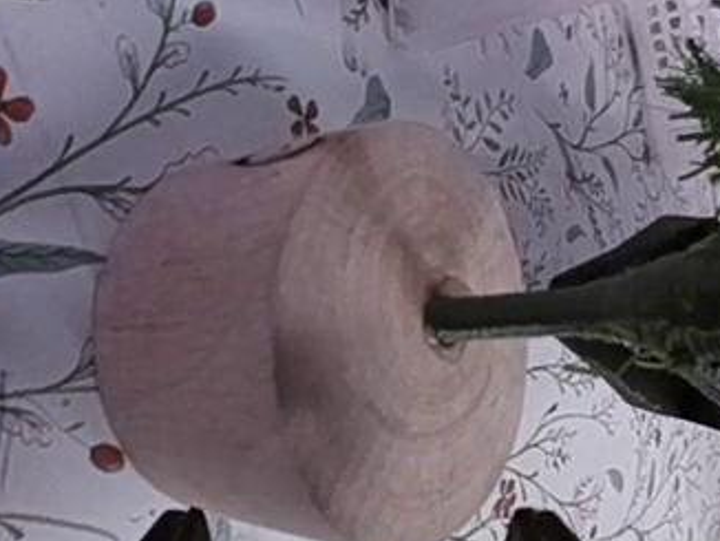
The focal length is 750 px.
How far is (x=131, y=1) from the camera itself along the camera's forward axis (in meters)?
0.15

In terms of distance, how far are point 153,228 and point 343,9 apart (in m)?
0.10

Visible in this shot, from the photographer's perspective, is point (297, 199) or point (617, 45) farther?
point (617, 45)

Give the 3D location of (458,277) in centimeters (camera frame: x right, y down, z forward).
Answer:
(1.9, 0.1, 14.5)

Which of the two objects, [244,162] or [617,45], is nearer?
[244,162]

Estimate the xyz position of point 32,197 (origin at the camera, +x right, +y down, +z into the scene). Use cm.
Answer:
(-6.0, -1.2, 12.8)

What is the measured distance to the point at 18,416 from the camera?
0.12 meters

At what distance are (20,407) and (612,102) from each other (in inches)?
13.38

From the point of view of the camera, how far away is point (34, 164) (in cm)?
12.8

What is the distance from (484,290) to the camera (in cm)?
15.3

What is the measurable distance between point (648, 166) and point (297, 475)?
0.37 meters

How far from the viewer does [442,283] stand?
0.462 feet

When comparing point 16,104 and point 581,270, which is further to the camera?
point 581,270

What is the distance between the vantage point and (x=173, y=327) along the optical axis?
0.12m

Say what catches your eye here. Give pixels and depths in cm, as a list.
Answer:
- stump (299, 330): 11.3 cm

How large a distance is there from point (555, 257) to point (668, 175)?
19.8cm

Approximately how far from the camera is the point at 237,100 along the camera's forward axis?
0.17m

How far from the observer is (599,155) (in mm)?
356
